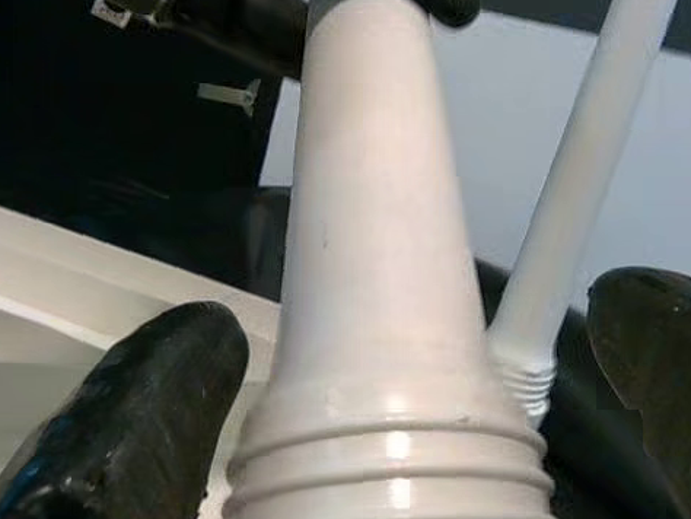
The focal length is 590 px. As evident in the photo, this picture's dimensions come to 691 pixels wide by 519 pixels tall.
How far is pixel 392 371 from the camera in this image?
7.0 centimetres

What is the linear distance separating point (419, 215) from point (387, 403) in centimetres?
3.5

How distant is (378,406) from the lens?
6.6cm

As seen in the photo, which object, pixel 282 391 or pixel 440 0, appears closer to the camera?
pixel 282 391

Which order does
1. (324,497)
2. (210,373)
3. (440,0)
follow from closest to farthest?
1. (324,497)
2. (210,373)
3. (440,0)

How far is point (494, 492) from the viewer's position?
0.064 meters

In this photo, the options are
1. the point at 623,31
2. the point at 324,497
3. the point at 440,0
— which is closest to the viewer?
the point at 324,497

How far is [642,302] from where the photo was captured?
0.284 ft

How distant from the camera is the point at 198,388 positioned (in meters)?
0.083

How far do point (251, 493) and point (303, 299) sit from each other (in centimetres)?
2.6

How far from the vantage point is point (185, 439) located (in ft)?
0.252

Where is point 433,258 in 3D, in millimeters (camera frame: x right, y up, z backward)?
(13, 0, -86)

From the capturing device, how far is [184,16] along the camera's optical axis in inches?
5.89

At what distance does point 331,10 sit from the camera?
0.127 metres

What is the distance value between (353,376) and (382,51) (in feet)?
0.242

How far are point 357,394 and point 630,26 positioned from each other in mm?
291

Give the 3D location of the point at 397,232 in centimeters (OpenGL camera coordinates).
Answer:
(0.8, 0.4, -8.8)

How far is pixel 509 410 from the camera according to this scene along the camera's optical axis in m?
0.069

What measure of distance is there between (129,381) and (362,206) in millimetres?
42

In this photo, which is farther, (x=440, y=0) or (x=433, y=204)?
(x=440, y=0)

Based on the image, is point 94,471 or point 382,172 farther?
point 382,172

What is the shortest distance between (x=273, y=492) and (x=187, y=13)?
0.417 ft

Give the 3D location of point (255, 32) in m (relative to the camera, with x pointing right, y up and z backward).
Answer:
(-0.024, 0.061, -0.157)
